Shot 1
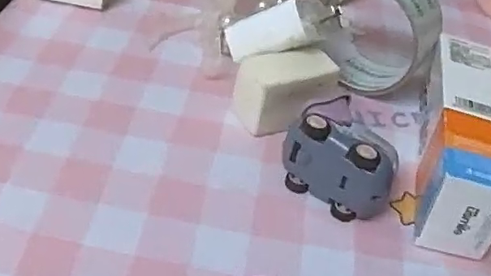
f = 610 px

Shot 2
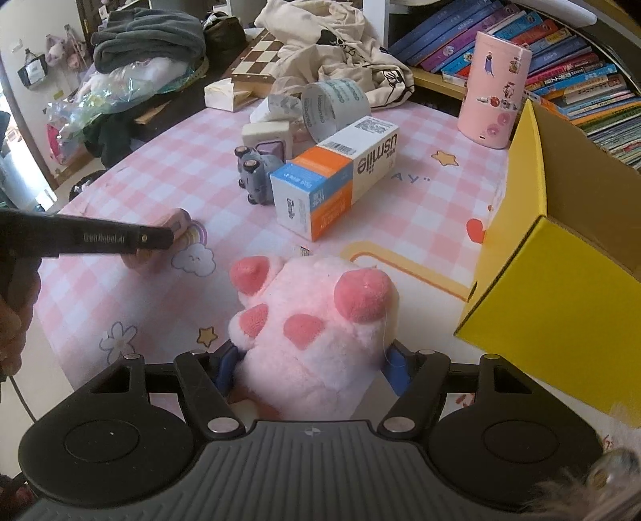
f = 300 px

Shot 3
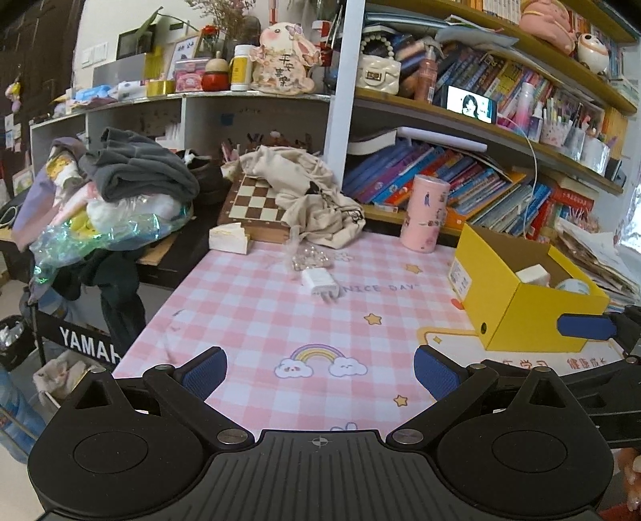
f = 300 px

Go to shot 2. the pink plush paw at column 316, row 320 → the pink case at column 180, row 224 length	0.197m.
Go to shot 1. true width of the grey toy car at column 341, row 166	0.062m.
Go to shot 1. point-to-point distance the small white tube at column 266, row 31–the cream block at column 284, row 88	0.039m.
